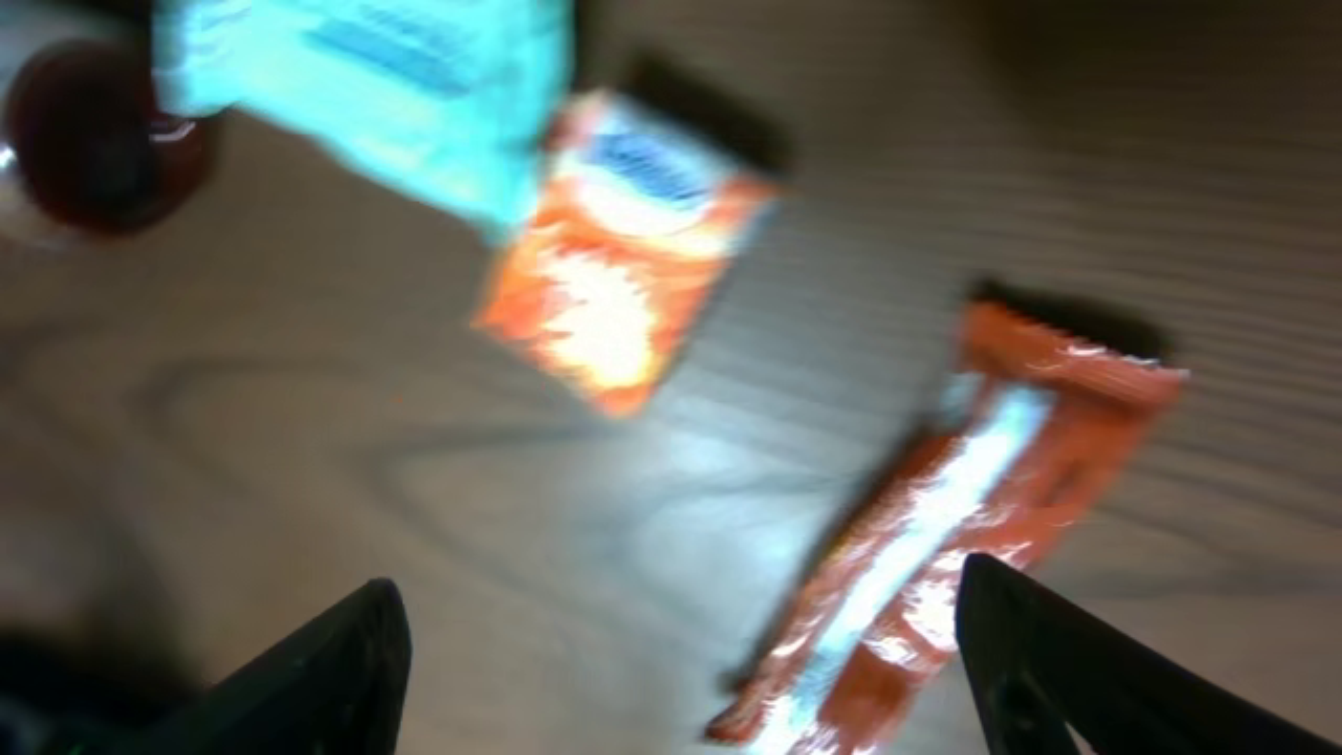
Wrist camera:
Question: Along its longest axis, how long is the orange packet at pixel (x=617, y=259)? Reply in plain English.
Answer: The estimated length of the orange packet at pixel (x=617, y=259) is 0.072 meters.

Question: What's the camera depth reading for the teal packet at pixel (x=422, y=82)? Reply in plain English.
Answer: The photo places the teal packet at pixel (x=422, y=82) at a depth of 0.184 meters.

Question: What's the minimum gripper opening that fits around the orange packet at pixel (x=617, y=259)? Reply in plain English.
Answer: A grasp on the orange packet at pixel (x=617, y=259) requires a jaw opening of about 0.050 meters.

